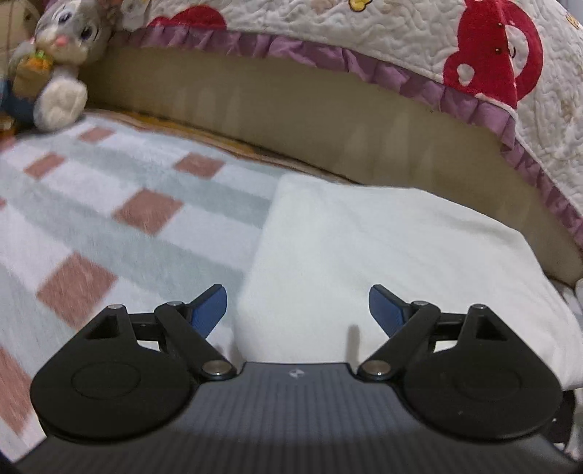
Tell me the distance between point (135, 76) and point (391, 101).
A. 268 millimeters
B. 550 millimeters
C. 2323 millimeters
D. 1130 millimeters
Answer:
B
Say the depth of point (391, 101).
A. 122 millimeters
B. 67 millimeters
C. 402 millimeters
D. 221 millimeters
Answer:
C
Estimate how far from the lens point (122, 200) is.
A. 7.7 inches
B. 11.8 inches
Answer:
B
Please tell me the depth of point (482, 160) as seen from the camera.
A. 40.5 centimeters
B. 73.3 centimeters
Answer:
A
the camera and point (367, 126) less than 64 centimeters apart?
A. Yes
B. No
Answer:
A
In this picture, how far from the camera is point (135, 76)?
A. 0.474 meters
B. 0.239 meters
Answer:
A
